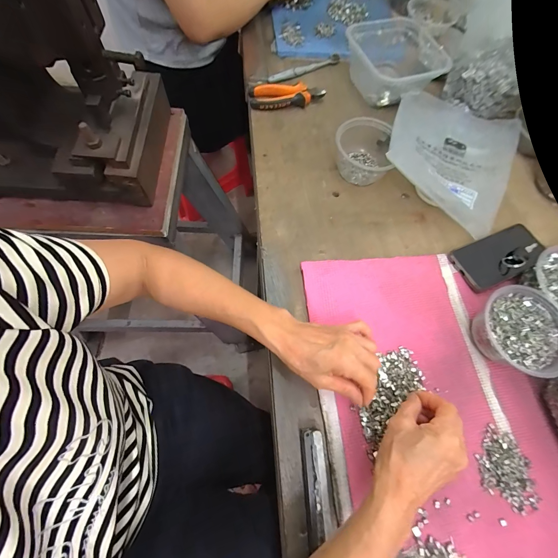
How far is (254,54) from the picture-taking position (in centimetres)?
62.9

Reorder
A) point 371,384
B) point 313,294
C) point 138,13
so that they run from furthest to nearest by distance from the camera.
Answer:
1. point 138,13
2. point 313,294
3. point 371,384

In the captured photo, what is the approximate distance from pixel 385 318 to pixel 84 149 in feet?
1.649

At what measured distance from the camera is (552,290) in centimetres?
38.7

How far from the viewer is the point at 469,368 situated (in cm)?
38.8

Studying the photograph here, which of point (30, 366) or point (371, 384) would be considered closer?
point (30, 366)

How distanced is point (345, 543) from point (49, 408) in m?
0.264

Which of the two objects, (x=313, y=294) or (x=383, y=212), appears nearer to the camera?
(x=313, y=294)

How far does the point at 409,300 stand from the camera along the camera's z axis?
42.1cm

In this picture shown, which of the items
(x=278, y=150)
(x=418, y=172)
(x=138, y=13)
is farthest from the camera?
(x=138, y=13)

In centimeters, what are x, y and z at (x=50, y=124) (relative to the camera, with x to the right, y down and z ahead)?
(-36.6, -24.7, 45.1)

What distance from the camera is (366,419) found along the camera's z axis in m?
0.352

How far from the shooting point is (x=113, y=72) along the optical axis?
40.0 cm

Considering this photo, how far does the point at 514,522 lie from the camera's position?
32.3cm

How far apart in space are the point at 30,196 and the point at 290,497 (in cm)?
60.4

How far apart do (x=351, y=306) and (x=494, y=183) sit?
0.337m

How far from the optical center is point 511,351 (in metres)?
0.353

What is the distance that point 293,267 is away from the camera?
43.9 cm

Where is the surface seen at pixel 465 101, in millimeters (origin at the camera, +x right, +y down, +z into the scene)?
(363, -345, 547)

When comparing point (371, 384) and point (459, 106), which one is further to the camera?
point (459, 106)

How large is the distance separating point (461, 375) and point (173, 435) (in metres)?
0.449

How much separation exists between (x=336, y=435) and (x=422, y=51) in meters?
0.771

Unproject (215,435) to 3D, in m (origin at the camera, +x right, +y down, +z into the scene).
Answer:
(-0.118, 0.290, 0.523)
